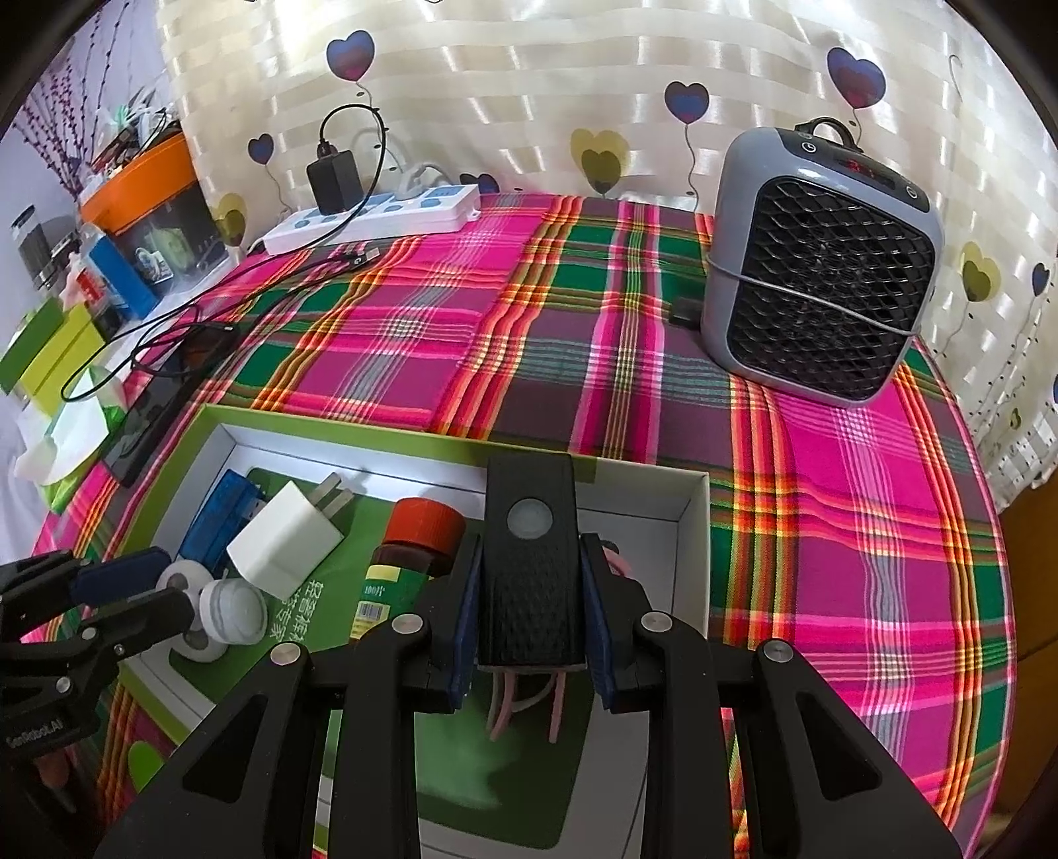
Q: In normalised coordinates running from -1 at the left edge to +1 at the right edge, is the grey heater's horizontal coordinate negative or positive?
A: positive
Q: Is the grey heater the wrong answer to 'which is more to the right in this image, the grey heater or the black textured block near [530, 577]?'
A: no
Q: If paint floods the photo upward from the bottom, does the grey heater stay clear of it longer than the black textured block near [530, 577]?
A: yes
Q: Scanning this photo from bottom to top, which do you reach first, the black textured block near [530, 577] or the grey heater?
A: the black textured block
